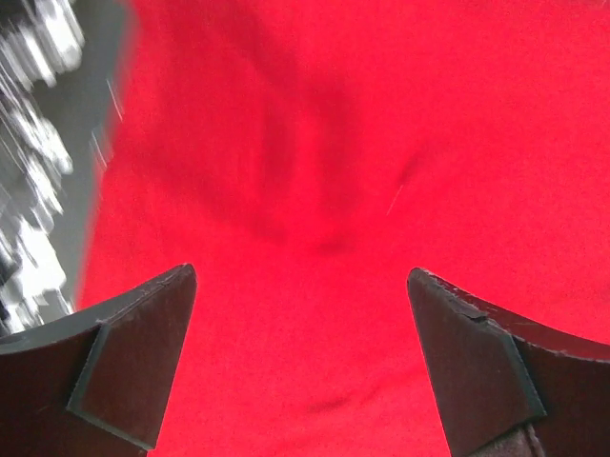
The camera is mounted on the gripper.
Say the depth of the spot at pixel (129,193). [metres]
0.241 metres

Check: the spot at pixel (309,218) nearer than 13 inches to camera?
yes

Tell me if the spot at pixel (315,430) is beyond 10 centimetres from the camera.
yes

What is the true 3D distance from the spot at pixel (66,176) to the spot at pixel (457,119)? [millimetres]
255 millimetres

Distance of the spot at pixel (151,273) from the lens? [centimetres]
25.1 centimetres

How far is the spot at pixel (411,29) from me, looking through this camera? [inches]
9.1 inches

